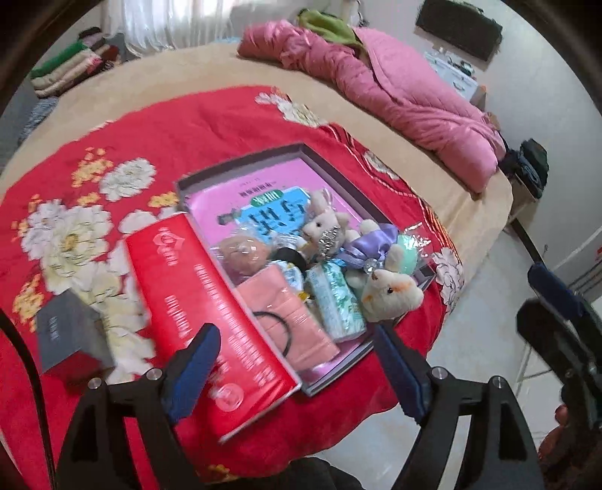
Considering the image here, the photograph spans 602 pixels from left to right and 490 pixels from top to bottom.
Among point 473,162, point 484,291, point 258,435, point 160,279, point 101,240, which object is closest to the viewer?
point 160,279

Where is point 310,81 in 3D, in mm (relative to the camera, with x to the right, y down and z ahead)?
(43, -667, 658)

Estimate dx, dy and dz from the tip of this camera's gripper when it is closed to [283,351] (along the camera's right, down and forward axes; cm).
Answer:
(-1.2, 3.6, 4.8)

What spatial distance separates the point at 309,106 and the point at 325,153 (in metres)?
0.255

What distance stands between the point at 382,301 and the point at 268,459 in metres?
0.199

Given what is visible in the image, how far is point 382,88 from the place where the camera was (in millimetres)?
537

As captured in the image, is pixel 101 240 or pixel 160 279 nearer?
pixel 160 279

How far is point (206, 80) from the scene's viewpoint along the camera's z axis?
0.543m

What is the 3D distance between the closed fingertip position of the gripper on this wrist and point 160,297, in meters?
0.101

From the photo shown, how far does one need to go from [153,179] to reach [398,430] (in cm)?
103.3

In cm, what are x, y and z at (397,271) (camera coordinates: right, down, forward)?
(9.2, 0.7, 20.3)

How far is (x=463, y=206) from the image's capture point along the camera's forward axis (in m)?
0.435

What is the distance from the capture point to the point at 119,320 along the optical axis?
0.653ft

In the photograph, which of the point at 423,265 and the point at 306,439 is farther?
the point at 423,265

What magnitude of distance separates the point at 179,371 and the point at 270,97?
634 millimetres

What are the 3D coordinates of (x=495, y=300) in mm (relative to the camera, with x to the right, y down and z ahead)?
(1156, 214, 980)

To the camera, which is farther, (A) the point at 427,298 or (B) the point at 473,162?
(B) the point at 473,162

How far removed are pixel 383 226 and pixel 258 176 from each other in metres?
0.208

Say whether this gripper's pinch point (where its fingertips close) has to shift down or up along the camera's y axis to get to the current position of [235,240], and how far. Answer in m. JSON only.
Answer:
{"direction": "up", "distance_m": 0.058}

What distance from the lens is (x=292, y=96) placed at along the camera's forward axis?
544mm

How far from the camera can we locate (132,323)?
20.1 cm

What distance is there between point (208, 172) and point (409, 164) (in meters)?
0.439

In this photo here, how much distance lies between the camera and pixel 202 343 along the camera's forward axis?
95mm

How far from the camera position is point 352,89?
582 mm

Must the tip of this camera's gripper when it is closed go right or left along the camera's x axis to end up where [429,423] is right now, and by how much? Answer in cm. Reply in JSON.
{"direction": "right", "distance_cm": 4.0}

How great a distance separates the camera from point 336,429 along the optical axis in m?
0.210

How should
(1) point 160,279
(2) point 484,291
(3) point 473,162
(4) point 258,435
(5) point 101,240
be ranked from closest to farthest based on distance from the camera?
(1) point 160,279
(4) point 258,435
(5) point 101,240
(3) point 473,162
(2) point 484,291
